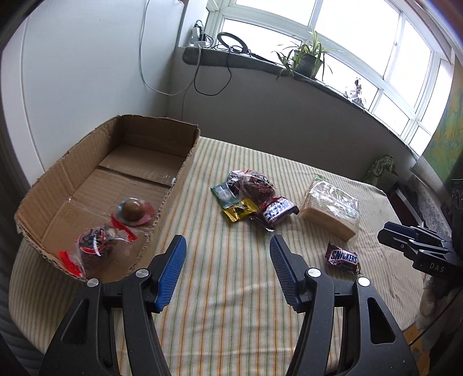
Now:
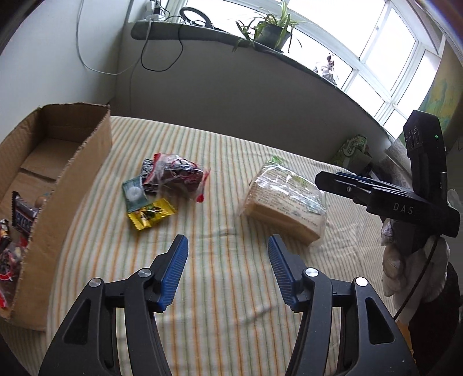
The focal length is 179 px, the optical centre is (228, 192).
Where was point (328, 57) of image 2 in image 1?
[356, 81]
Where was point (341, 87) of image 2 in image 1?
[369, 108]
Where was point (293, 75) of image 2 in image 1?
[327, 101]
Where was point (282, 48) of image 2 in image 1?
[316, 76]
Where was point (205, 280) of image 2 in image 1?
hidden
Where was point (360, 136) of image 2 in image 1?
[387, 156]
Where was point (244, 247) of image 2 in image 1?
[303, 239]
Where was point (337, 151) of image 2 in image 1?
[367, 171]
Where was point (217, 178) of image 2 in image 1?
[280, 189]
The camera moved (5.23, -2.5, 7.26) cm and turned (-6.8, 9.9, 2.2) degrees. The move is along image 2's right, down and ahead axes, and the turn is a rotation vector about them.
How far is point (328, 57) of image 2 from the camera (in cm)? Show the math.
Same point in image 1: (356, 81)
Lens distortion: too large to triangulate
Estimated depth ~ 60.6 cm
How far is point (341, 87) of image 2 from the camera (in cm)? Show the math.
Same point in image 1: (369, 108)
Lens distortion: too large to triangulate
Estimated depth ~ 122.3 cm
